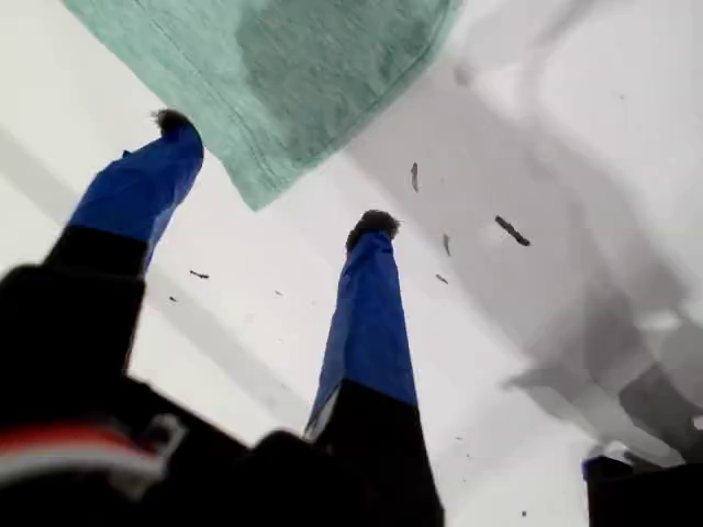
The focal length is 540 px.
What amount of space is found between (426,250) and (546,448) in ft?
0.394

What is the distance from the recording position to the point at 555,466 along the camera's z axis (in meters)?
0.267

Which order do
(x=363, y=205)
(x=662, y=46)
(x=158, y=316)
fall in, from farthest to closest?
(x=158, y=316)
(x=363, y=205)
(x=662, y=46)

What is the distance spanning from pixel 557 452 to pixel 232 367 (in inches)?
7.12

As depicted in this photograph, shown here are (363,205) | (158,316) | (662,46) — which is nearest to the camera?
(662,46)

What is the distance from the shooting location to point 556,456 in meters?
0.263

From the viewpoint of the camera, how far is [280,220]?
244 mm

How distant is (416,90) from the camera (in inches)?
7.43

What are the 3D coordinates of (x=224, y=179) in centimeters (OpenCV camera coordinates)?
(-5.5, -3.8, 24.2)

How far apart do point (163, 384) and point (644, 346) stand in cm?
28.2

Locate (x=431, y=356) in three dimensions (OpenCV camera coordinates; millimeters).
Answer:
(40, 44, 257)

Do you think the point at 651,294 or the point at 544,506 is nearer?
the point at 651,294

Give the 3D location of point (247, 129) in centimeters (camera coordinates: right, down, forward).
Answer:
(-4.1, -5.6, 22.3)

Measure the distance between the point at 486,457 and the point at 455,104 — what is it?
0.609ft

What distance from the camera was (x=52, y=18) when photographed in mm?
227

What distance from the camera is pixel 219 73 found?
0.698 feet

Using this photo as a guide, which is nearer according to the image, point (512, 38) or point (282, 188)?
point (512, 38)

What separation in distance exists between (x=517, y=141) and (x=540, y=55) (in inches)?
1.12

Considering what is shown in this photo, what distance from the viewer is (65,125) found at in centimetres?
25.8

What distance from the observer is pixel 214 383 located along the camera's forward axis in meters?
0.334

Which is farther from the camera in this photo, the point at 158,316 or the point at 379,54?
the point at 158,316

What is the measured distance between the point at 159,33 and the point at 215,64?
0.083ft

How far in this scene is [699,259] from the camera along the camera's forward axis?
18.5cm
